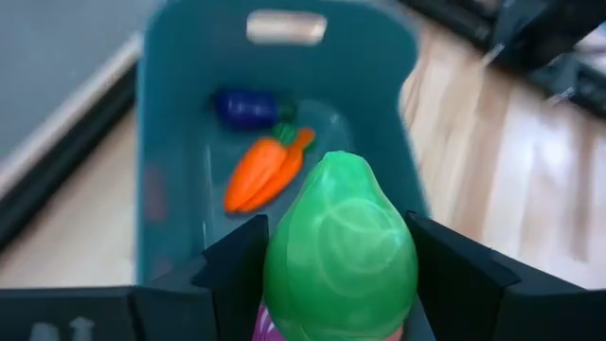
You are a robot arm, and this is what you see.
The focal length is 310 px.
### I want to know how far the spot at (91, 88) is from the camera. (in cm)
26.6 centimetres

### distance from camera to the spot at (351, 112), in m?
0.301 metres

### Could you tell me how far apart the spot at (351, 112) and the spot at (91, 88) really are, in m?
0.236 metres

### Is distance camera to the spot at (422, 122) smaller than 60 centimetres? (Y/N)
Y

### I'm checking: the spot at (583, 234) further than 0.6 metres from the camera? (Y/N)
N

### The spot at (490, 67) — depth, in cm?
41.0 centimetres

